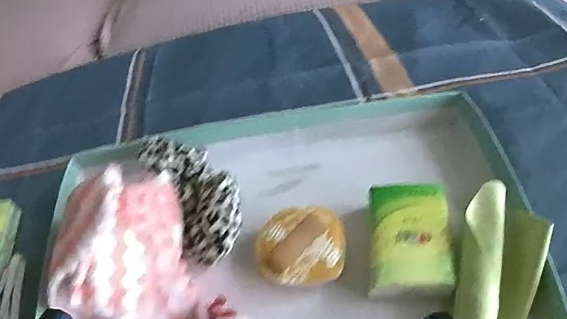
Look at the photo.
**Question:** Sorting the image centre and the pink-and-white zigzag knitted cloth @ (122, 249) by x ascending, which comes first, the centre or the object? Answer in JSON.
**Answer:** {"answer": "the object"}

**Question:** Rotating the image by a half turn, which half holds the lime-green cloth @ (495, 276), left or right? Answer in JSON.
**Answer:** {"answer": "left"}

